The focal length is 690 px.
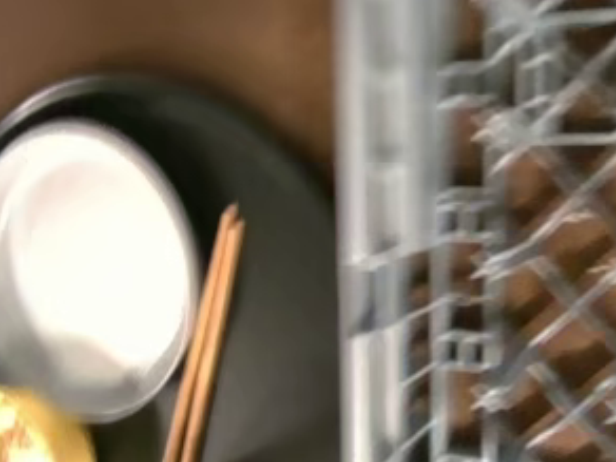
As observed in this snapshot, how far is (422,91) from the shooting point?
1.040 ft

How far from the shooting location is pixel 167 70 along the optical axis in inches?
17.45

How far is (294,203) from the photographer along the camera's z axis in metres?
0.40

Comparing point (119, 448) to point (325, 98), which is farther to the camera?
point (119, 448)

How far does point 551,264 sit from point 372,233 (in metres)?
0.11

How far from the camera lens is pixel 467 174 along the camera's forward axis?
344 millimetres

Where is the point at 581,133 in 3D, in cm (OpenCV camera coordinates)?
(13.0, -4.6, 31.4)

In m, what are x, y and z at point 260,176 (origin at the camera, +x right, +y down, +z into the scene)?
(-0.026, -0.032, 0.412)

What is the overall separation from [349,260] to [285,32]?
0.592 feet

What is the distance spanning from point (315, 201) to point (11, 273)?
9.68 inches

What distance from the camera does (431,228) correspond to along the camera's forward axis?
336mm

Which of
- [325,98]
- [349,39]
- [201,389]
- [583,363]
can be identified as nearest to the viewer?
[349,39]

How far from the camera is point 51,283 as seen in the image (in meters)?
0.50

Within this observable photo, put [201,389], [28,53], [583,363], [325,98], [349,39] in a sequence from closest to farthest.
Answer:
1. [349,39]
2. [583,363]
3. [325,98]
4. [201,389]
5. [28,53]

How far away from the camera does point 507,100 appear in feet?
1.08

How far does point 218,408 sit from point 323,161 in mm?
171

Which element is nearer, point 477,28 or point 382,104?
point 382,104

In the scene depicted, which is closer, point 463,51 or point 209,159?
point 463,51

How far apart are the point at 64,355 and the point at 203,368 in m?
0.12

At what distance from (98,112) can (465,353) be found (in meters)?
0.28

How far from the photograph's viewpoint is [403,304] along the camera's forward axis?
0.31m

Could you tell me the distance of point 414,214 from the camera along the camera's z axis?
314mm

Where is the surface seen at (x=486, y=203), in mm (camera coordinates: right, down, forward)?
(89, -14, 332)
